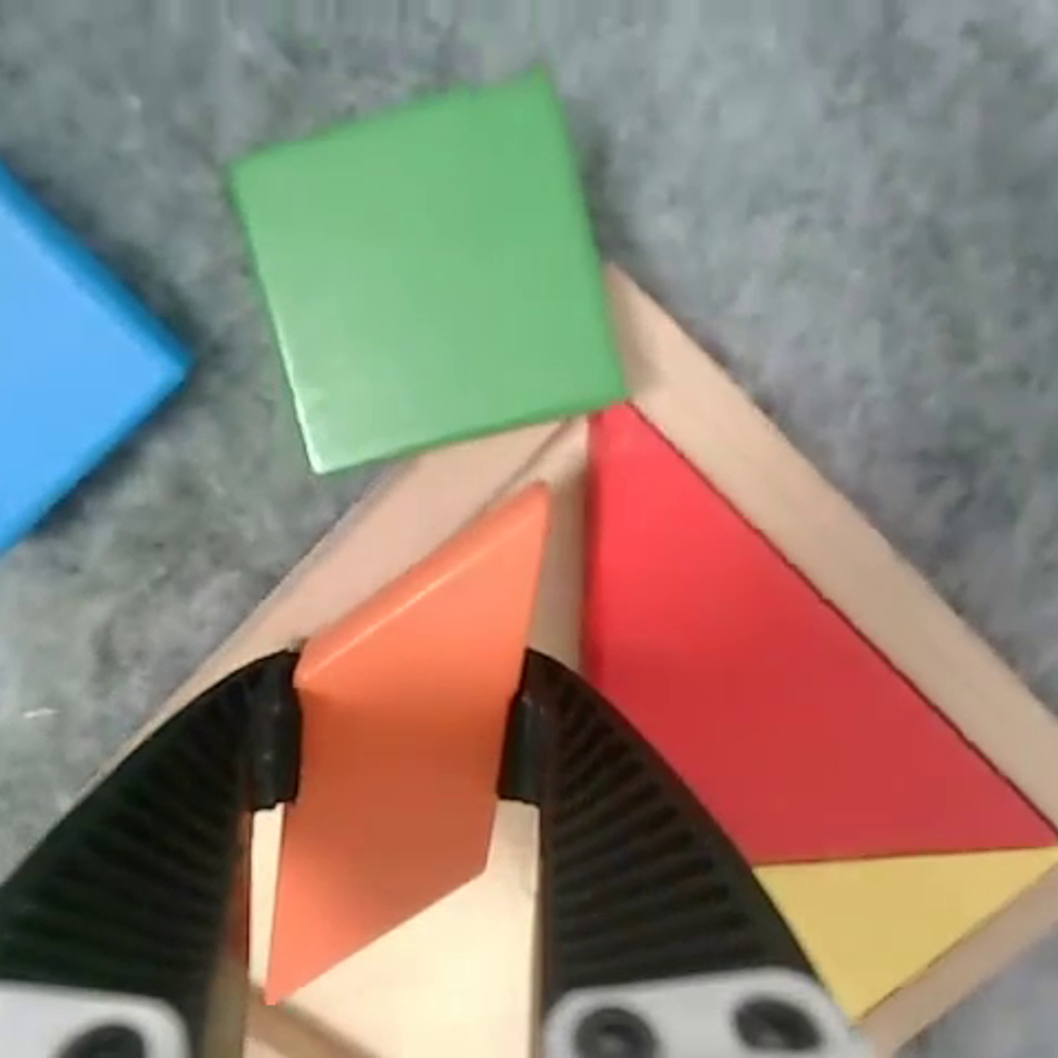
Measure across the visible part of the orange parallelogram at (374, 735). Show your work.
Real span: about 2.5 cm
Opposite edges: (300, 721), (499, 761)
Apparent span = sqrt((499 - 300)^2 + (761 - 721)^2) = 203 px
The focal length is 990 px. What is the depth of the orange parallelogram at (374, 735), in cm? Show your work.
Distance from the camera = focal length * real span / apparent span = 990 * 2.5 / 203 = 12.2 cm
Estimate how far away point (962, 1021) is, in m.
0.169
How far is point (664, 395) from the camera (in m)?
0.119
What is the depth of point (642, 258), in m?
0.123
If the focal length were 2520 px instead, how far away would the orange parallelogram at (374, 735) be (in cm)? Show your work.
Distance from the camera = focal length * real span / apparent span = 2520 * 2.5 / 203 = 31.0 cm
